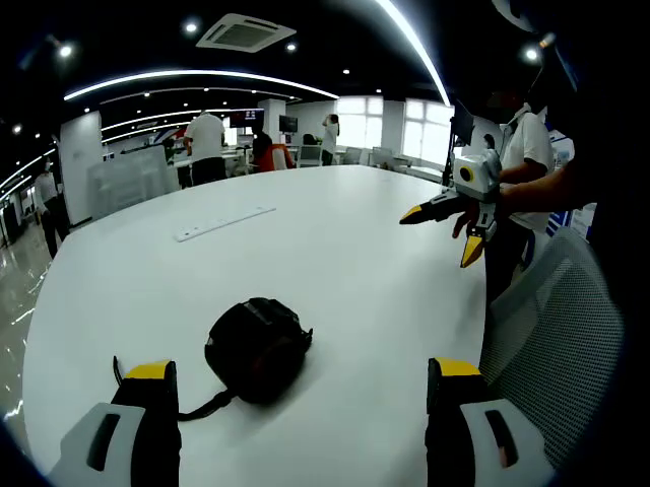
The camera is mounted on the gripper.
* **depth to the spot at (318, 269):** 14 inches
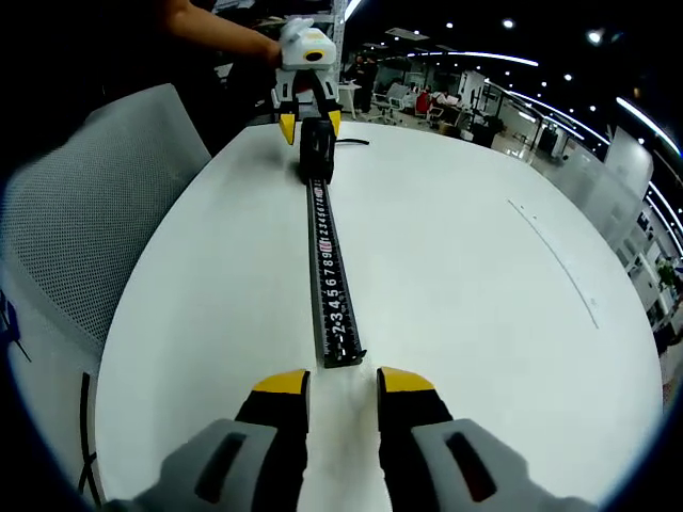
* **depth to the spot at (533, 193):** 17 inches
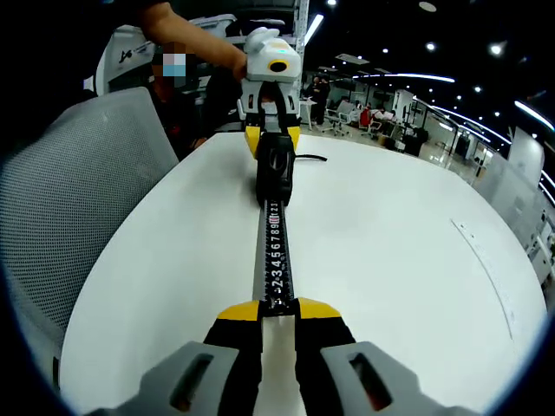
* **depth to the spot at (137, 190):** 10 inches
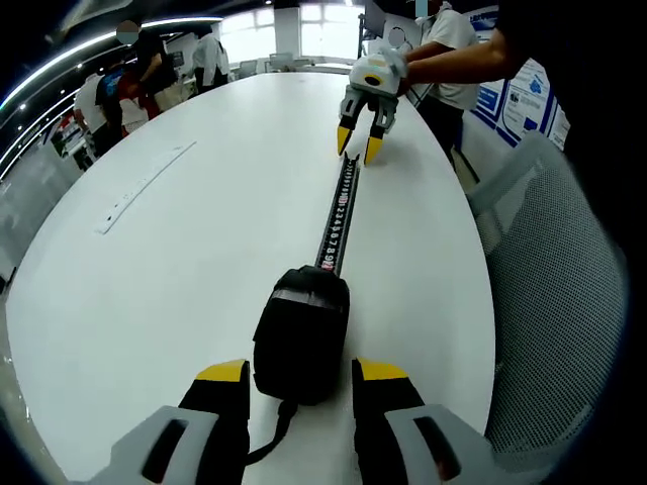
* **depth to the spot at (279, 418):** 5 inches
